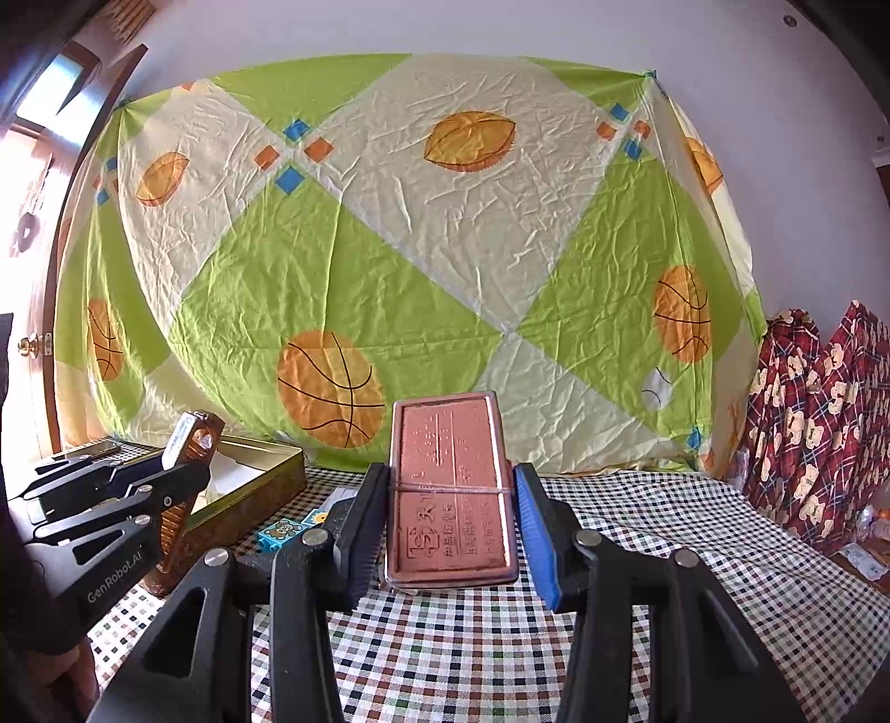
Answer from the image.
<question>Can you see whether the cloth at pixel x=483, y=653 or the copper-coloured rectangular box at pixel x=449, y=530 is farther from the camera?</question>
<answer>The cloth.</answer>
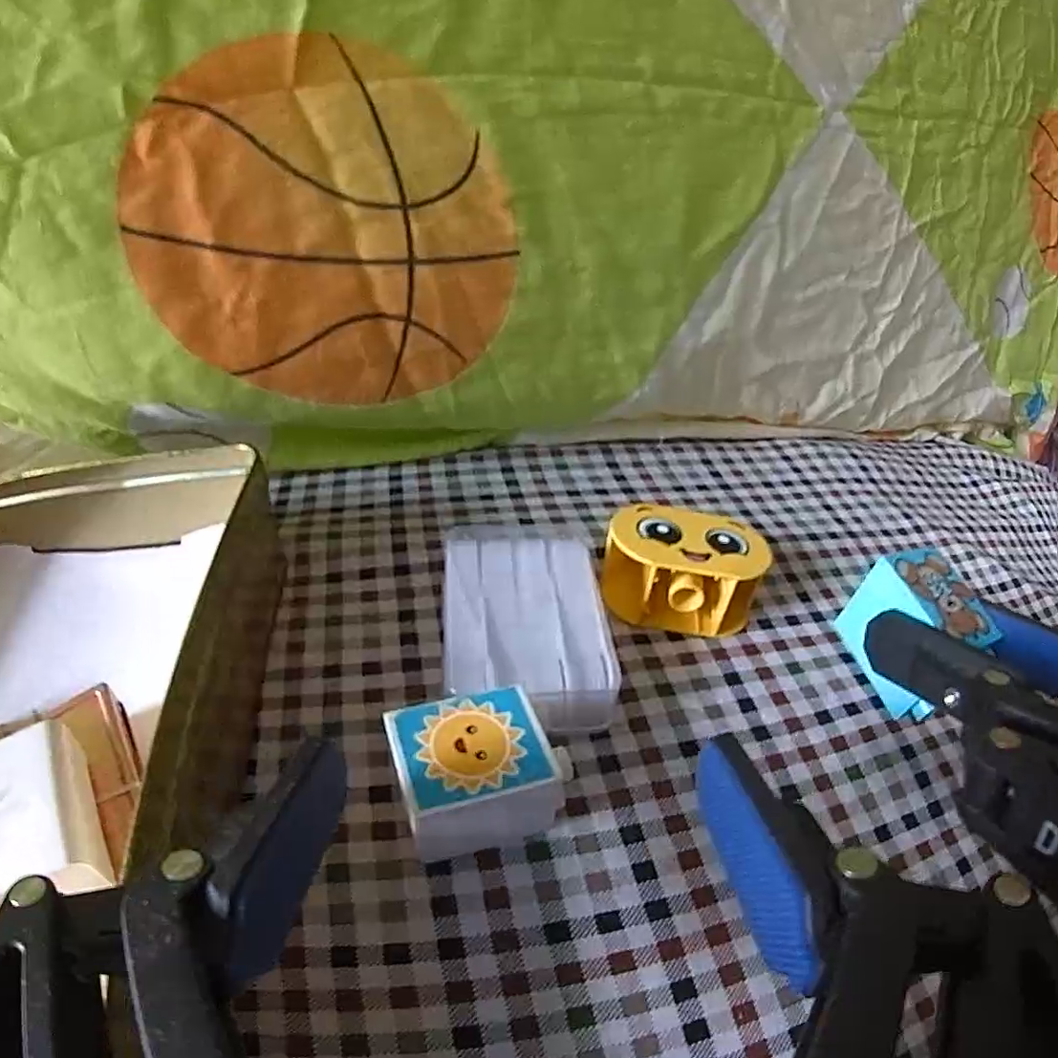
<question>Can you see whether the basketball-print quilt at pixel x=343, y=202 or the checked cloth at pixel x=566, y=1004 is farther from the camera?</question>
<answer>The basketball-print quilt.</answer>
